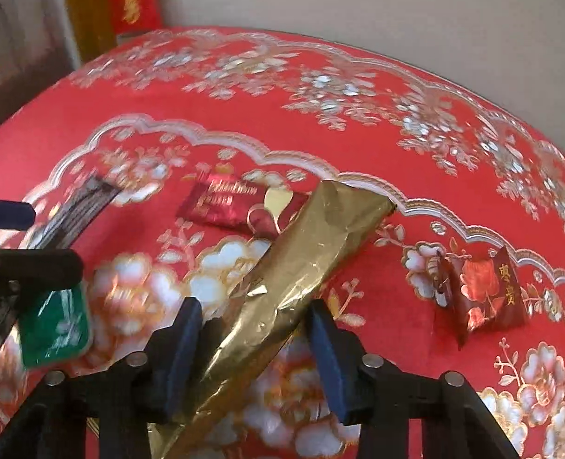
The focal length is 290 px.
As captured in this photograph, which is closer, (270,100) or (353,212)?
(353,212)

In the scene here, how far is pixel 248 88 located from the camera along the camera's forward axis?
25.1 cm

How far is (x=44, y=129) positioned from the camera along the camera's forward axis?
0.686 ft

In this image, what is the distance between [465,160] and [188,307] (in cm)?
25.6

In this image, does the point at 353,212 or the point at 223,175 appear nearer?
the point at 353,212

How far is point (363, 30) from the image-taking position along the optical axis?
13.73 inches

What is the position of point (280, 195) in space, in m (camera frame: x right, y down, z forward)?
(-0.001, -0.020, 0.168)

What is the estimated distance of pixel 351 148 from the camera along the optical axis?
0.673 feet

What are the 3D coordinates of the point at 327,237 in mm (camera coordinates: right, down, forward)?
(20, 4, 128)

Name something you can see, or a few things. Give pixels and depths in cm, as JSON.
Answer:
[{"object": "gold foil packet", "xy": [303, 270], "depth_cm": 11.8}, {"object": "red tablecloth", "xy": [80, 130], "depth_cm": 20.5}]

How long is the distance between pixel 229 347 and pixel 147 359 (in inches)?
1.37

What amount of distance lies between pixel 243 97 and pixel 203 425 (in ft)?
0.812

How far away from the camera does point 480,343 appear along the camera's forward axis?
12.3 cm

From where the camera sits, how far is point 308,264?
0.120m

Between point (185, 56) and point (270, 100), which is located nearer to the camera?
point (270, 100)

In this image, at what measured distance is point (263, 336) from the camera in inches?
4.06

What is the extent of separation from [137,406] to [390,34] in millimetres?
486

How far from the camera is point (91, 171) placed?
0.173 meters
